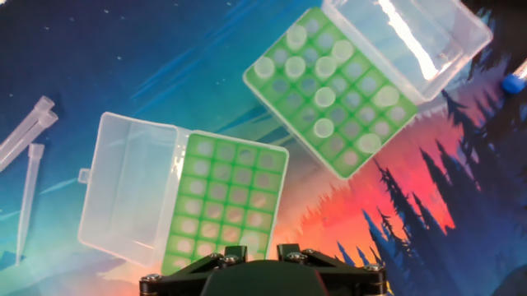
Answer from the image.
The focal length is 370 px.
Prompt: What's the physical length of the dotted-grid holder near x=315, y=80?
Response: 119 millimeters

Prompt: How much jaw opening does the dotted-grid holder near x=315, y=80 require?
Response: 84 millimeters

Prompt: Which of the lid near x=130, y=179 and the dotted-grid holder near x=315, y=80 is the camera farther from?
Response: The lid

